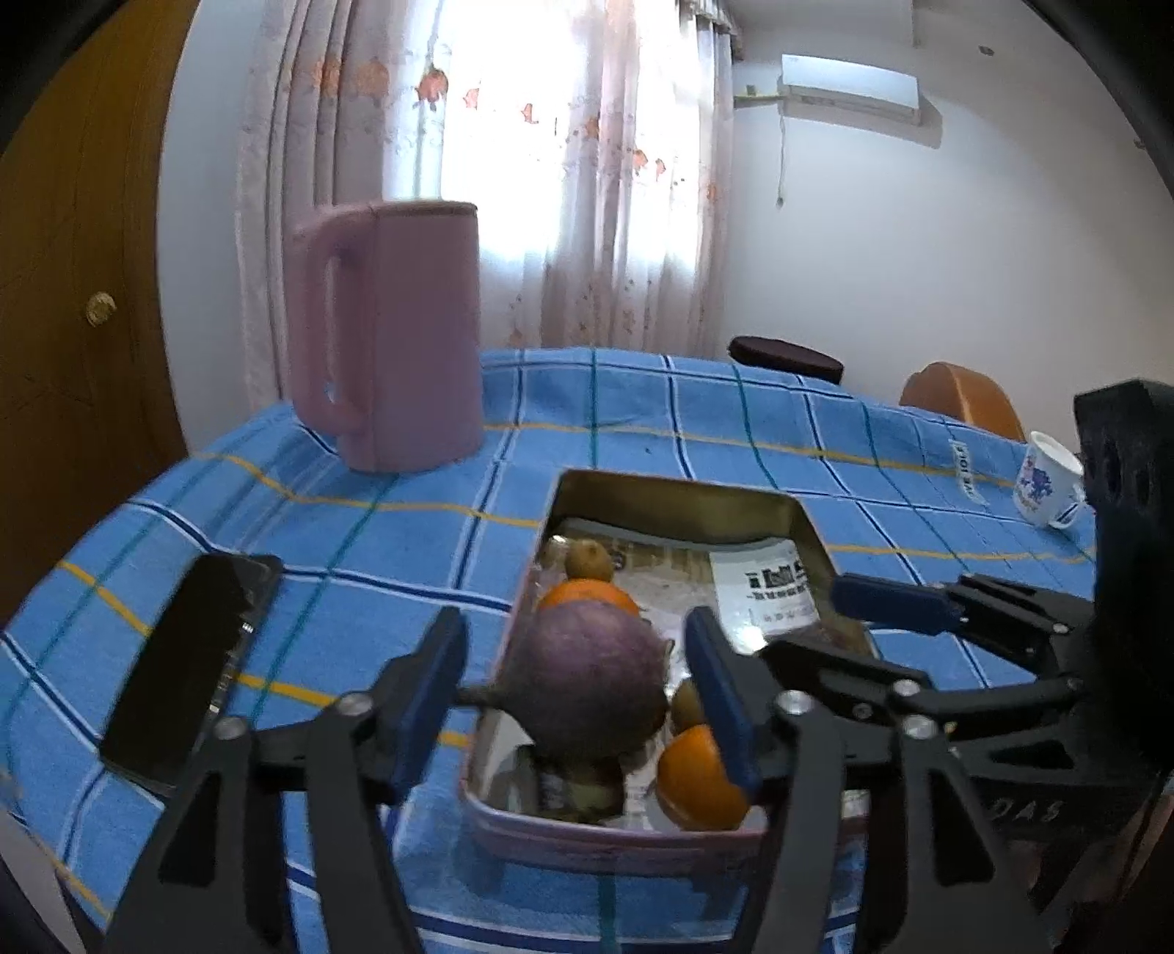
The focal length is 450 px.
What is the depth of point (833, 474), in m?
0.382
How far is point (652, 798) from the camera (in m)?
0.139
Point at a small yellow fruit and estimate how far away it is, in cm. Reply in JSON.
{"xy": [588, 561], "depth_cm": 22.7}
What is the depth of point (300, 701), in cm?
15.6
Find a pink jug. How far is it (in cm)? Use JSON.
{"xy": [385, 356], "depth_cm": 29.7}
